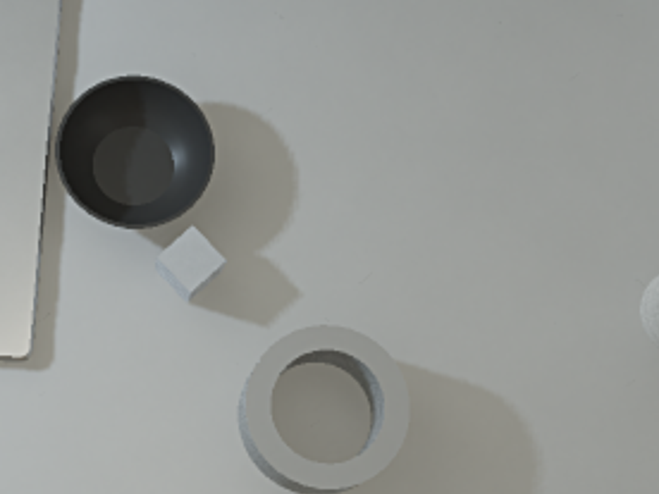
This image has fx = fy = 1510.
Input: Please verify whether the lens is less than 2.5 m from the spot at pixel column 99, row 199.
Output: yes
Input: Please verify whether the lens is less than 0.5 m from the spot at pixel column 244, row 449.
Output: no
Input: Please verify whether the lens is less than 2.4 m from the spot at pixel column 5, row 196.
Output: yes
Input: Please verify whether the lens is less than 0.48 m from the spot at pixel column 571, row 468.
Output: no
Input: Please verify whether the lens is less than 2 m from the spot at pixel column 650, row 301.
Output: yes
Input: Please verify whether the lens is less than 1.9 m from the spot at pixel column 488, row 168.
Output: yes
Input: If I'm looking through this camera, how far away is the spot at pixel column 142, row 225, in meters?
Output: 1.018 m
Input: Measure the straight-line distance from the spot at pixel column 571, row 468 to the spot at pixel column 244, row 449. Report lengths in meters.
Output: 0.228 m
